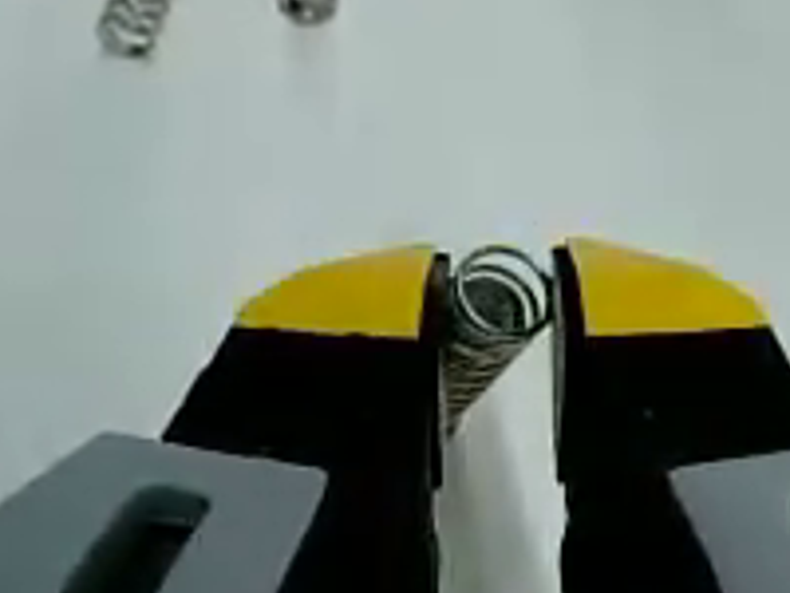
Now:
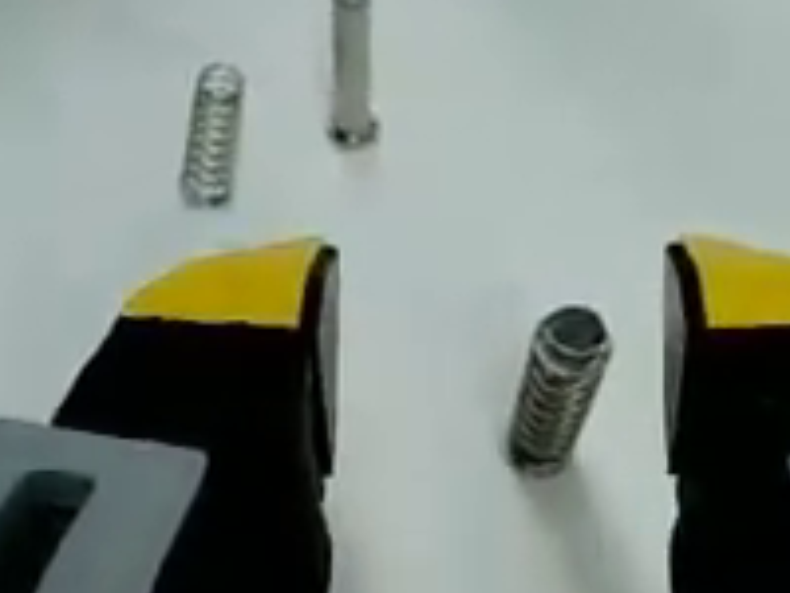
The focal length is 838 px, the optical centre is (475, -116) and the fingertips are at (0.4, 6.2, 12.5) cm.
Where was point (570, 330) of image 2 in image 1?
[494, 307]
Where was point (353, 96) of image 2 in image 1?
out of view
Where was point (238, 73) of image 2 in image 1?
out of view
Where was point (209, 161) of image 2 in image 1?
[139, 5]
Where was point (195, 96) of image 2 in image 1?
out of view
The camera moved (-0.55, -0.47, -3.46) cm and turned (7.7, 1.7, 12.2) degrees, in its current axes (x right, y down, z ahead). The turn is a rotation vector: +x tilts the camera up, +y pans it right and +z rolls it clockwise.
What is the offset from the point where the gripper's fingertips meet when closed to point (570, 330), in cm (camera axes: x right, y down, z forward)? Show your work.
Match in image 1: (494, 307)
Lens distortion: too large to triangulate
Depth by eye ≈ 14.1 cm
Right of the camera ≈ 1.8 cm
Down from the camera ≈ 8.4 cm
Offset = (right, down, depth) - fingertips = (1.8, 8.4, 14.1) - (0.4, 6.2, 12.5) = (1.4, 2.2, 1.6) cm
Would closing now pinch that exact spot? no
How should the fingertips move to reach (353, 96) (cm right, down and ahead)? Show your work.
Match in image 1: out of view, so can't triangulate
Depth by eye ≈ 25.2 cm
Right of the camera ≈ -3.8 cm
Down from the camera ≈ 6.6 cm
Offset = (right, down, depth) - fingertips = (-3.8, 6.6, 25.2) - (0.4, 6.2, 12.5) = (-4.2, 0.4, 12.7) cm
Would closing now pinch that exact spot? no
